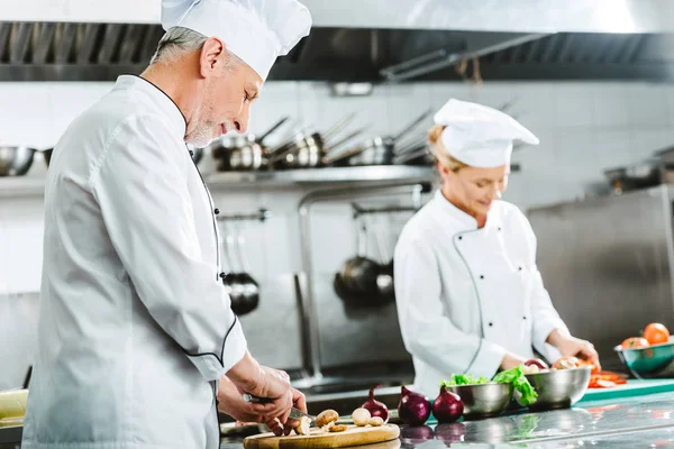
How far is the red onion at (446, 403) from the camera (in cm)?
217.2
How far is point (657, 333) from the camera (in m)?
2.855
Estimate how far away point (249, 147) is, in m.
4.316
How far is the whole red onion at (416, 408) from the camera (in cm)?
218.8
